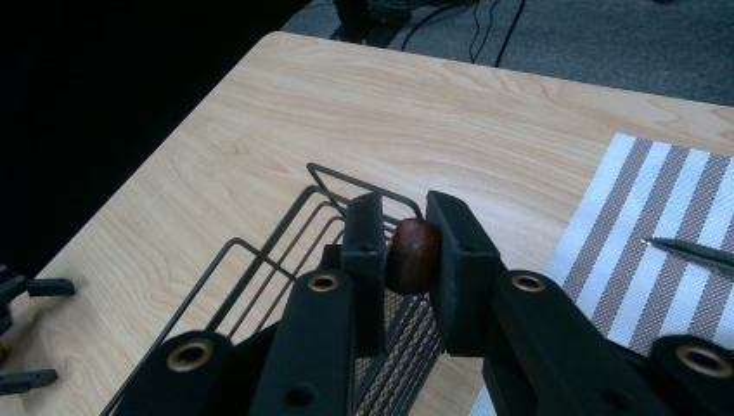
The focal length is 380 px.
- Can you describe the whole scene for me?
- A black gripper is closed around a rounded, dark reddish-brown piece above a light wood-grain table. A black wire rack sits beneath it, and a striped mat with a slim dark object on it lies to the right. Beyond the table there is a grey carpet with some black cables, and the area to the upper left is very dark.
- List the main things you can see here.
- Black gripper, dark brown wooden piece, black wire rack, striped mat, pen-like object, wood-grain table, cables
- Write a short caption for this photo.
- Robot gripper holding a brown wooden piece
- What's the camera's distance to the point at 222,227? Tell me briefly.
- Close to 39.5 cm.
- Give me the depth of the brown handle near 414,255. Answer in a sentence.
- I'd estimate 8.9 cm.
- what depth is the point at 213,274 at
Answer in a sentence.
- That's 36.6 cm.
